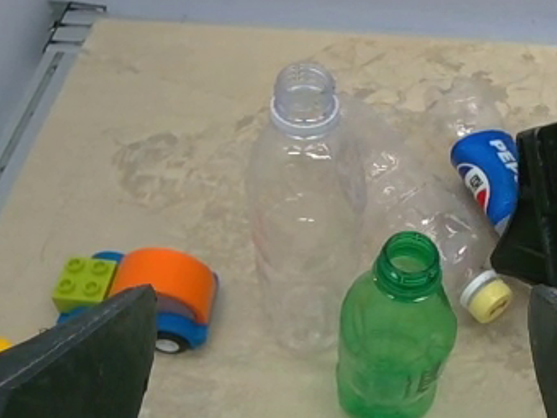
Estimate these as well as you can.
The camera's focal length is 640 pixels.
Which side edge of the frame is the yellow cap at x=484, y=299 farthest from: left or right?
Left

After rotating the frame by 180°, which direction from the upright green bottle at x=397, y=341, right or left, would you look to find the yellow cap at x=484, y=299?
Left

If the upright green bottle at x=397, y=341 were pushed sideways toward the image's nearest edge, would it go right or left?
Right

